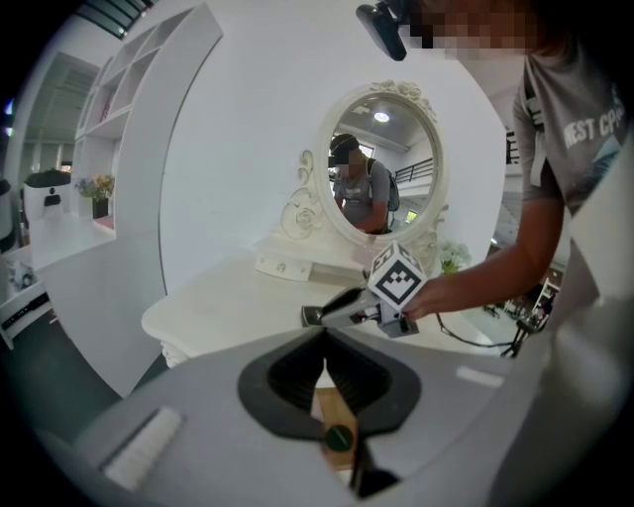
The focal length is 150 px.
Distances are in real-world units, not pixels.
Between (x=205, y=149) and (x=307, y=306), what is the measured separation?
2.340ft

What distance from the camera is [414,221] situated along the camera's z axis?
0.55 m

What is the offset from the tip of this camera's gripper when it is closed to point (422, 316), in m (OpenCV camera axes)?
(0.173, 0.059, 0.110)

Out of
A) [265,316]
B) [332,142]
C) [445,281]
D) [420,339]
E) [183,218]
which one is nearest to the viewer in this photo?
[445,281]

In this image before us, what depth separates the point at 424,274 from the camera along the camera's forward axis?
0.628ft

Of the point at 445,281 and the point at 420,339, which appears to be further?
the point at 420,339

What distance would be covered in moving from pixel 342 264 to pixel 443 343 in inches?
15.70

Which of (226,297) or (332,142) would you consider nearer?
(226,297)

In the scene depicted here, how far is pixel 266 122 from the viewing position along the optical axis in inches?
16.90

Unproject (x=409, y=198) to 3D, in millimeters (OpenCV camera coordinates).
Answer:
(372, -224, 541)

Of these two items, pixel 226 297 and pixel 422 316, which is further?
pixel 226 297

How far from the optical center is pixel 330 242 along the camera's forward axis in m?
0.54

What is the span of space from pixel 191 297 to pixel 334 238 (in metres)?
0.46

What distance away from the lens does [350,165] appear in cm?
50.0

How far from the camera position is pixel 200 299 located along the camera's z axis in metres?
0.27

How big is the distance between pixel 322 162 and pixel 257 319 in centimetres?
49.0

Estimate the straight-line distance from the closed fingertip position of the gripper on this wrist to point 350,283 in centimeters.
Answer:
43.4

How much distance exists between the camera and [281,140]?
0.45 metres

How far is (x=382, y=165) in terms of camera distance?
506mm

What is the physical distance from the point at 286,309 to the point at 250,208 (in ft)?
1.33

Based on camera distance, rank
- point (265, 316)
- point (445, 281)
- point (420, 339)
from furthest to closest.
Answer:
1. point (420, 339)
2. point (265, 316)
3. point (445, 281)

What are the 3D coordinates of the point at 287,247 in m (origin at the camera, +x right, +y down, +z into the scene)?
(-0.103, -0.018, 0.479)

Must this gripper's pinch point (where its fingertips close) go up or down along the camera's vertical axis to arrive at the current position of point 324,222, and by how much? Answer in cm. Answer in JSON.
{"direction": "up", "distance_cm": 16.1}

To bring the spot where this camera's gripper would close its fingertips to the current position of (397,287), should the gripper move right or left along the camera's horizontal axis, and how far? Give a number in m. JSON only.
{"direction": "right", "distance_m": 0.105}

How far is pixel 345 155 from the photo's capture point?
0.49m

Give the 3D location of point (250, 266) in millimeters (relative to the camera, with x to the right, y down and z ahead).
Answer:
(-227, 47, 462)

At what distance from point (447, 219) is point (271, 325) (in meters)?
0.78
